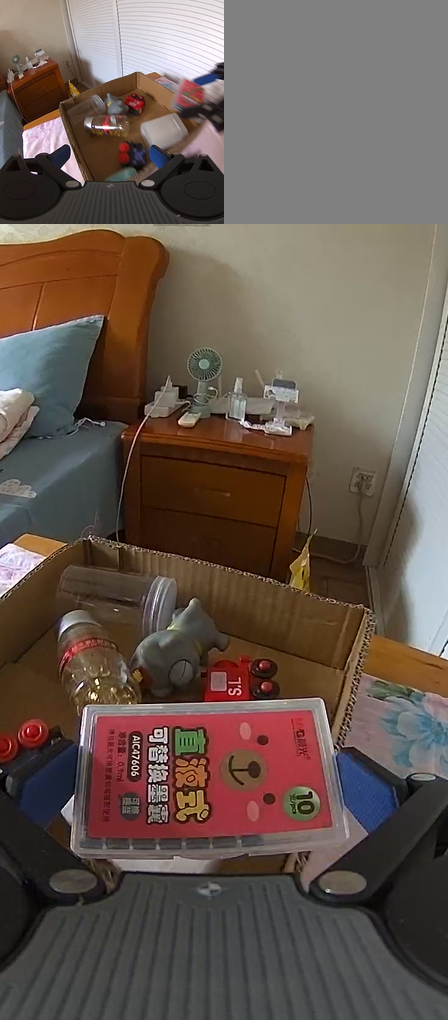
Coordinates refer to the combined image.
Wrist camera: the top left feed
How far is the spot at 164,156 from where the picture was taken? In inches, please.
That's 4.1 in.
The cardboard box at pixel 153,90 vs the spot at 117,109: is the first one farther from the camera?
yep
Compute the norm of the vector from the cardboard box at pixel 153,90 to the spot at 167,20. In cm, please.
Somewhere around 35.0 cm.
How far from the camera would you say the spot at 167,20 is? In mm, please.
Depth: 397 mm.
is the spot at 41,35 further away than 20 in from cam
yep
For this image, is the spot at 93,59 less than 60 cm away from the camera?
nope
